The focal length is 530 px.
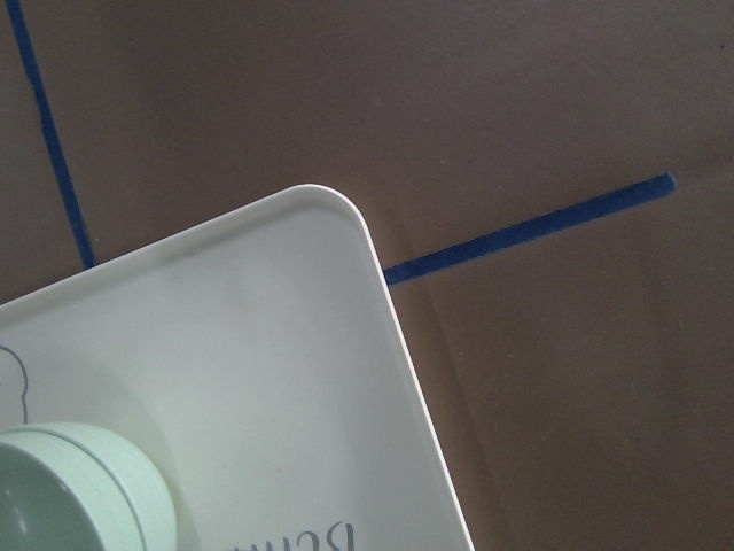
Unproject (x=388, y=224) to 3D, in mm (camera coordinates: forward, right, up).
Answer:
(286, 11, 27)

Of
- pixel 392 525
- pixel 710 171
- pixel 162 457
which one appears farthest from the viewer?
pixel 162 457

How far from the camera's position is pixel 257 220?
303mm

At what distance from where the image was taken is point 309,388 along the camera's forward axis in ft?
0.976

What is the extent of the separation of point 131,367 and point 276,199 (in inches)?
5.54

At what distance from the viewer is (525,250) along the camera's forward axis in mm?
269

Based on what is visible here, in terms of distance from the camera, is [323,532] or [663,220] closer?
[663,220]

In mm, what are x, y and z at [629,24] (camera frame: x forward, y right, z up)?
(256, 126, 120)

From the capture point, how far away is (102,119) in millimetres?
329

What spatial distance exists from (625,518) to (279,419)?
0.186 m

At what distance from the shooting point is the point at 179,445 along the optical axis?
0.318m

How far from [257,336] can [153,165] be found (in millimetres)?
123

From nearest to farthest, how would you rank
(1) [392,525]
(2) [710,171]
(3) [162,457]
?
(2) [710,171], (1) [392,525], (3) [162,457]

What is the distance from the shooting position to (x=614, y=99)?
25.8cm

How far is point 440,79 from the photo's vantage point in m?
0.278

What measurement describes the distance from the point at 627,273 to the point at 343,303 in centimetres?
14.5

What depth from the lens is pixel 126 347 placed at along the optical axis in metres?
0.326

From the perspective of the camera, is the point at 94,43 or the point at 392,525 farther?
the point at 94,43

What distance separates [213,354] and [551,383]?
0.188 m

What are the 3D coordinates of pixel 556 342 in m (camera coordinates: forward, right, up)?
(0.266, 0.095, -0.035)

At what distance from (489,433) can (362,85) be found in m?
0.197

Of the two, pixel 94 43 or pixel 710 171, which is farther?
pixel 94 43

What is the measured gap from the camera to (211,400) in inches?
12.29
